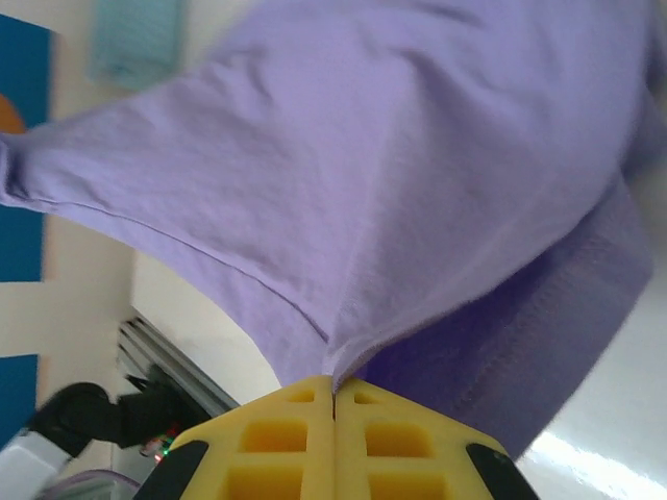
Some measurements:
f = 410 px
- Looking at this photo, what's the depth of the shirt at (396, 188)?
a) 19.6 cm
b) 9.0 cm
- a
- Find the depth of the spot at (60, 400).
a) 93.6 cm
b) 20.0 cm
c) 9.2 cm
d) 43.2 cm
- d
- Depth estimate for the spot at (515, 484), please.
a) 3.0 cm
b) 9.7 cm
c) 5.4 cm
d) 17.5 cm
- c
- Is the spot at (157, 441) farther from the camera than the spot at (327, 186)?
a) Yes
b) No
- a
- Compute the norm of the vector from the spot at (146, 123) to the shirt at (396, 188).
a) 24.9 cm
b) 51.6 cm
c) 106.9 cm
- a
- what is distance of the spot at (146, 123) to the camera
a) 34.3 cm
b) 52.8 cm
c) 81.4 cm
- a
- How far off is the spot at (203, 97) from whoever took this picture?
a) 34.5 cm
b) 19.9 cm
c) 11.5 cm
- a
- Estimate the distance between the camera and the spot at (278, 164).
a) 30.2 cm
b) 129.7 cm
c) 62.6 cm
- a
